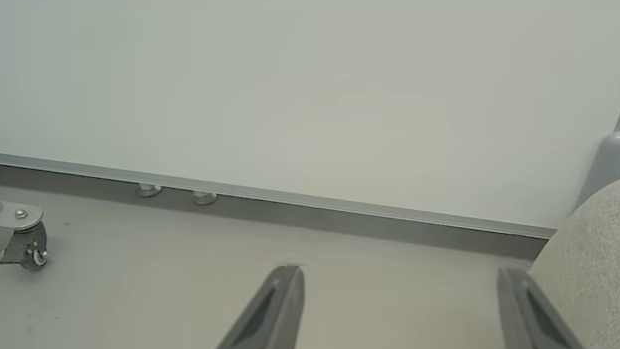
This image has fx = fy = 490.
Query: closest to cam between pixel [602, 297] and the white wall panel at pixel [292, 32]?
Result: Pixel [602, 297].
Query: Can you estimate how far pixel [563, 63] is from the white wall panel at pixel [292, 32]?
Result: About 32 cm.
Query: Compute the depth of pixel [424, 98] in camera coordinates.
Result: About 63 cm.
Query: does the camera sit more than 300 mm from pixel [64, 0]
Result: Yes.
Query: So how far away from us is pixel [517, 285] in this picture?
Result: About 9 cm.
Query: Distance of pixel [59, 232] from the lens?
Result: About 84 cm.
